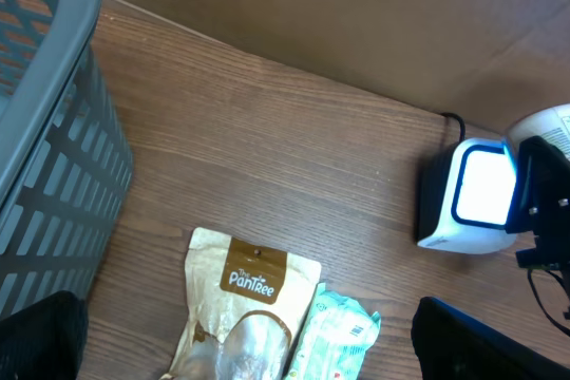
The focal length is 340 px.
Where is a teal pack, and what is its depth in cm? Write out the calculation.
Pixel: (341, 330)
Opposite edges: (302, 330), (364, 352)
Span in pixels = sqrt((364 - 302)^2 + (352 - 330)^2) = 66 px
Actual span ≈ 7.3 cm
Depth = focal length * actual span / span in pixels = 340 * 7.3 / 66 = 37.6 cm
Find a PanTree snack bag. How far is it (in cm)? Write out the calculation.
Pixel: (251, 281)
Opposite edges: (188, 305), (297, 332)
Span in pixels = sqrt((297 - 188)^2 + (332 - 305)^2) = 112 px
Actual span ≈ 12.2 cm
Depth = focal length * actual span / span in pixels = 340 * 12.2 / 112 = 37.0 cm
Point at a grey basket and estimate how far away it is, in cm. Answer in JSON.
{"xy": [21, 158], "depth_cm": 14.9}
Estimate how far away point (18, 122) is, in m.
0.150
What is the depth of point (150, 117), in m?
0.436
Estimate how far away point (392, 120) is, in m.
0.455
